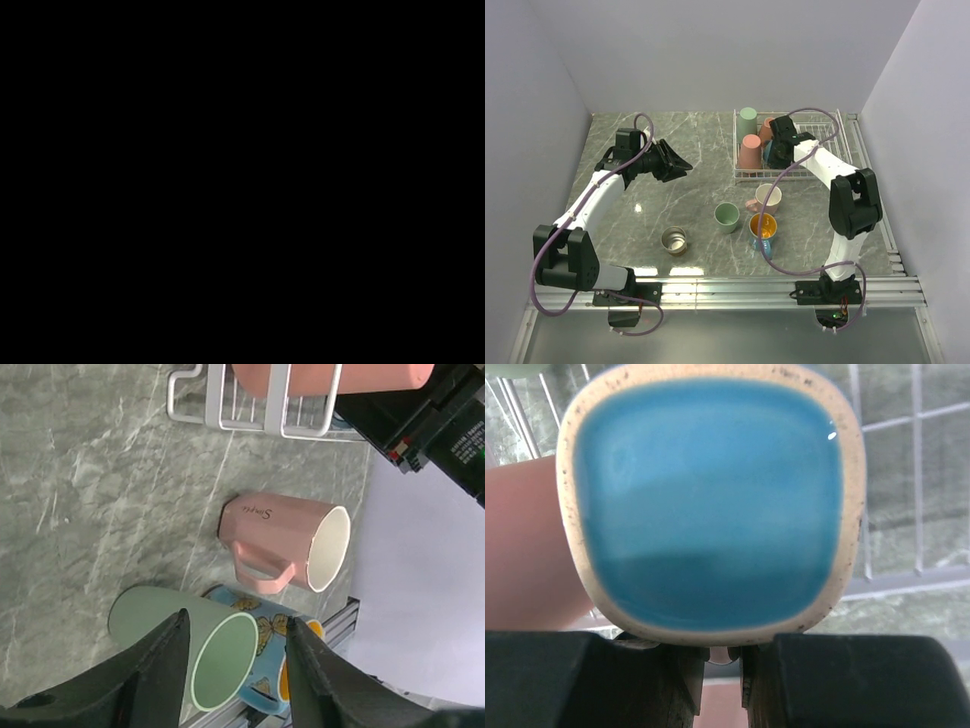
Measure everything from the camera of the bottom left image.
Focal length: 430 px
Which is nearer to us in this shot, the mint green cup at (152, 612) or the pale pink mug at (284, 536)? mint green cup
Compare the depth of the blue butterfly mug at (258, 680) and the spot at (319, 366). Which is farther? blue butterfly mug at (258, 680)
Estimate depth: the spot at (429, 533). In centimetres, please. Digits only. 77.7
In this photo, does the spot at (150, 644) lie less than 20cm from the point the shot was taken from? yes
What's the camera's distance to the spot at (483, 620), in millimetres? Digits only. 750
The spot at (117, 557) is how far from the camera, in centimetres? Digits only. 34.3
